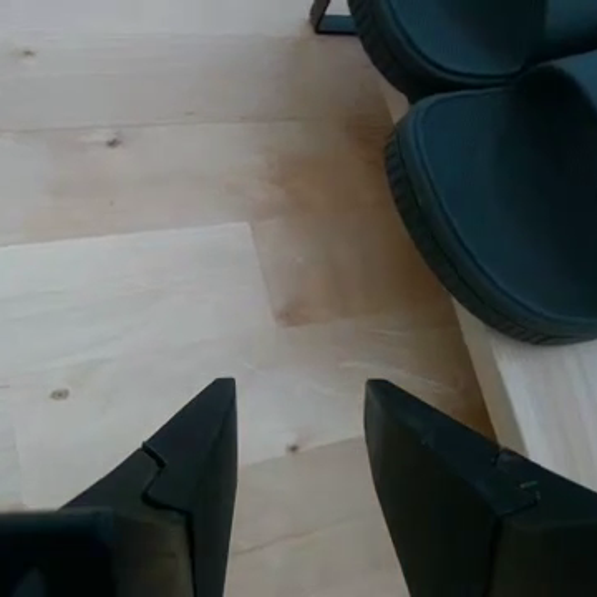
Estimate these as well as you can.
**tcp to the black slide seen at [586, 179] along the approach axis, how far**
0.08 m forward.

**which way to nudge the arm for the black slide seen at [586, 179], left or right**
Right, that's it.

